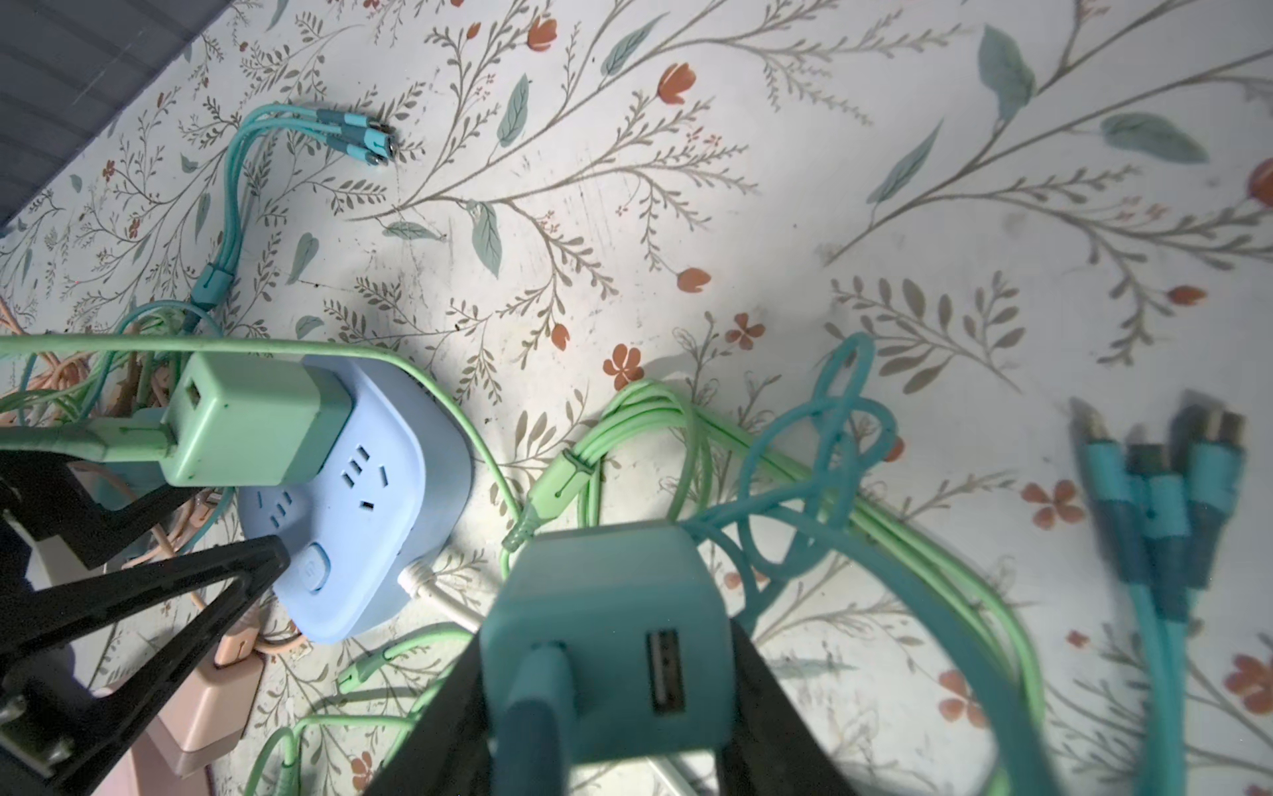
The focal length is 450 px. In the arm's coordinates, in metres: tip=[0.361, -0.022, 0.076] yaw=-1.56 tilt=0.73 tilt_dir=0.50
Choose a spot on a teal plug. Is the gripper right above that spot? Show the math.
Teal plug: at (605, 634)
Spot straight below the gripper: (682, 572)
Error right in the image ≈ 0.010 m, ignoring height (the point only appears left of the landing spot because of the viewpoint)
Error up in the image ≈ 0.011 m, ignoring height (the point only appears below the landing spot because of the viewpoint)
Image right, in the arm's axes = (cos(yaw), sin(yaw)) = (cos(-1.56), sin(-1.56)) = (0.011, -1.000)
Image up, in the arm's axes = (-sin(yaw), cos(yaw)) = (1.000, 0.011)
Move = error right × image right + error up × image up = 0.010 × (0.011, -1.000) + 0.011 × (1.000, 0.011) = (0.011, -0.010) m
Goal = tip + move = (0.361, -0.022) + (0.011, -0.010) = (0.372, -0.032) m
Length of the move = √(0.011² + (-0.010)²) = 0.015 m
Lined up (within 0.02 m)? 0.015 < 0.02, so yes
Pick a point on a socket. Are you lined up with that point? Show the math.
Socket: at (372, 509)
Spot straight below the gripper: (682, 572)
Error right in the image ≈ -0.115 m
Error up in the image ≈ 0.019 m
Image right, in the arm's axes = (cos(yaw), sin(yaw)) = (cos(-1.56), sin(-1.56)) = (0.011, -1.000)
Image up, in the arm's axes = (-sin(yaw), cos(yaw)) = (1.000, 0.011)
Move = error right × image right + error up × image up = -0.115 × (0.011, -1.000) + 0.019 × (1.000, 0.011) = (0.018, 0.115) m
Goal = tip + move = (0.361, -0.022) + (0.018, 0.115) = (0.379, 0.093) m
Length of the move = √(0.018² + 0.115²) = 0.116 m
Lined up (within 0.02 m)? 0.116 ≥ 0.02, so no
